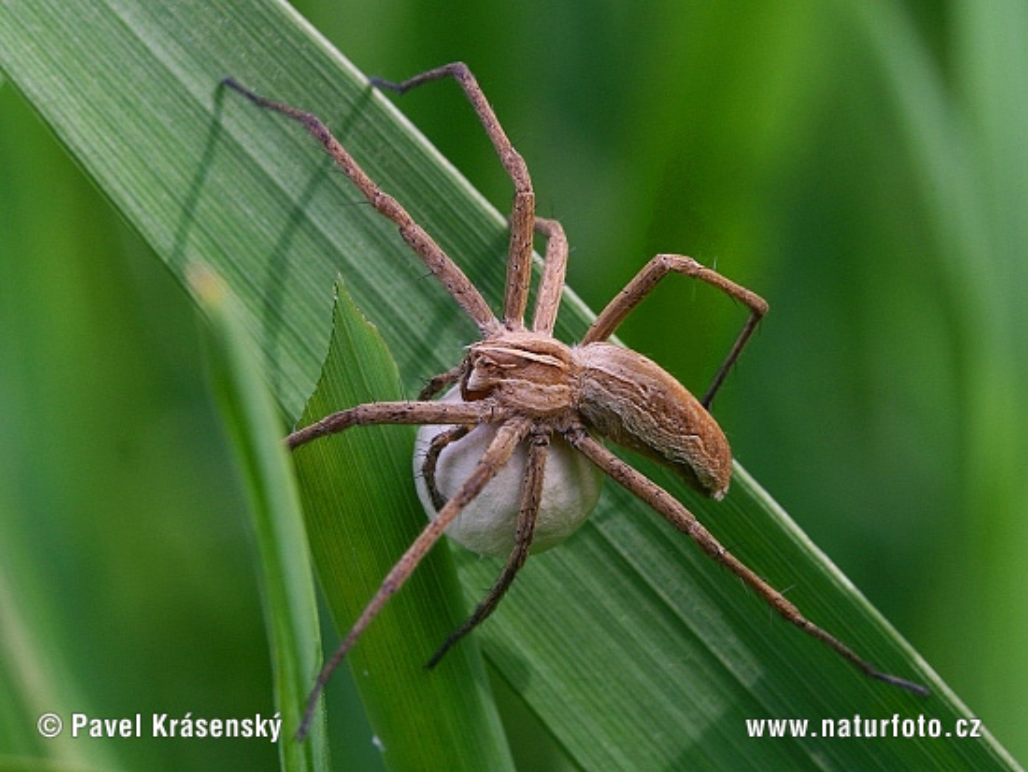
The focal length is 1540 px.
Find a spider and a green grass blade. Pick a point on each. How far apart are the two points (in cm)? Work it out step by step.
Spider: pixel (544, 387), depth ≈ 8.0 cm
Green grass blade: pixel (371, 550), depth ≈ 6.9 cm
Gap across the image ≈ 1.1 cm
Depth gap = 8.0 − 6.9 = 1.1 cm
Straight-line distance = √(gap across the image² + depth gap²) = √(1.1² + 1.1²) = 1.6 cm
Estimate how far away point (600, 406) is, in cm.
8.0
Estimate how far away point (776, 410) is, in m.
0.089
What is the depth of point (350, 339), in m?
0.068
